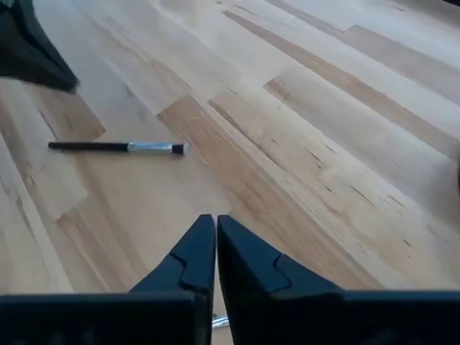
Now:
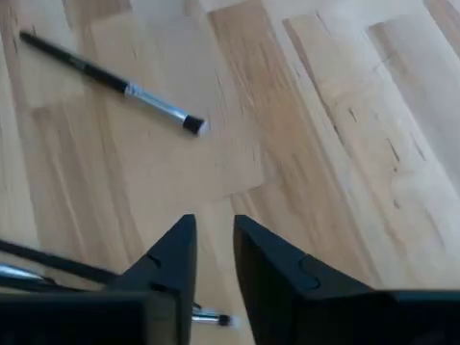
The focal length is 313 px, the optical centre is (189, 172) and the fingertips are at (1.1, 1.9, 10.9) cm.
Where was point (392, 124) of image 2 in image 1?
[304, 138]
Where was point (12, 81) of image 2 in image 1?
[37, 206]
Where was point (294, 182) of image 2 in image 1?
[253, 200]
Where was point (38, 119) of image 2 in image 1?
[60, 223]
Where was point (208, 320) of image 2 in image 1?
[222, 324]
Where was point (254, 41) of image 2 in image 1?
[193, 122]
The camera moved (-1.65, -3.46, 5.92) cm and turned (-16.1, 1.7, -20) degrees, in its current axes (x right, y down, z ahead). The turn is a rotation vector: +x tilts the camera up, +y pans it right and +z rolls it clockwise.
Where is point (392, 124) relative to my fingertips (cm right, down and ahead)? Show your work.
Match in image 1: (304, 138)
Lens distortion: small
Corrected for the turn = (304, 138) rotated by (16.1, -1.7, 20) degrees = (320, 90)
Shift in x = 320 − 392 = -72 px
Pixels from centre = 320 − 189 = 131 px
Depth = (focal length × move right − pixels from centre × move ahead) ÷ shift = (313 × (-1.65) − 131 × 5.92) ÷ (-72) = (-516.45 − 775.52) ÷ (-72) = -1291.97 ÷ (-72) = 17.9 cm
Right of the camera = (x − centre x) × depth ÷ focal length = (392 − 189) × 17.9 ÷ 313 = 11.6 cm
Down from the camera = (y − centre y) × depth ÷ focal length = (124 − 172) × 17.9 ÷ 313 = -2.7 cm
From the fingertips = (right, down, depth) − fingertips = (11.6, -2.7, 17.9) − (1.1, 1.9, 10.9) = (10.5, -4.6, 7.0) cm
Between the fingers? no
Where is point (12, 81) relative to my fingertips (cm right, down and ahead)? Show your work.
Match in image 1: (37, 206)
Lens distortion: small
Corrected for the turn = (37, 206) rotated by (16.1, -1.7, 20) degrees = (33, 60)
Shift in x = 33 − 12 = 21 px
Pixels from centre = 33 − 189 = -156 px
Depth = (focal length × move right − pixels from centre × move ahead) ÷ shift = (313 × (-1.65) − (-156) × 5.92) ÷ 21 = (-516.45 − (-923.52)) ÷ 21 = 407.07 ÷ 21 = 19.4 cm
Right of the camera = (x − centre x) × depth ÷ focal length = (12 − 189) × 19.4 ÷ 313 = -11.0 cm
Down from the camera = (y − centre y) × depth ÷ focal length = (81 − 172) × 19.4 ÷ 313 = -5.6 cm
From the fingertips = (right, down, depth) − fingertips = (-11.0, -5.6, 19.4) − (1.1, 1.9, 10.9) = (-12.1, -7.5, 8.5) cm
Between the fingers? no
